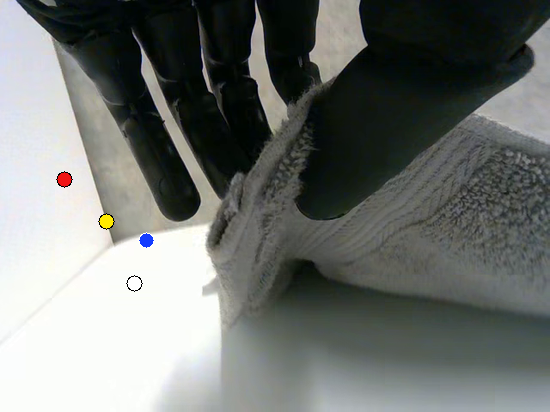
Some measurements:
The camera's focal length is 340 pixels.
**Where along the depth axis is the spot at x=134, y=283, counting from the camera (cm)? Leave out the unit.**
44.3

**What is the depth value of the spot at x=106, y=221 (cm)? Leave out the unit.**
63.7

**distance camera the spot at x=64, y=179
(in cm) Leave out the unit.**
52.6

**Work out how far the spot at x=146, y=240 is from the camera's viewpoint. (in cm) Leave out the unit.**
63.0

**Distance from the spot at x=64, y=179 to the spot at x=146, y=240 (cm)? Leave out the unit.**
17.4

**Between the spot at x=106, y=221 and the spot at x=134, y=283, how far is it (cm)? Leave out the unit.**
24.8

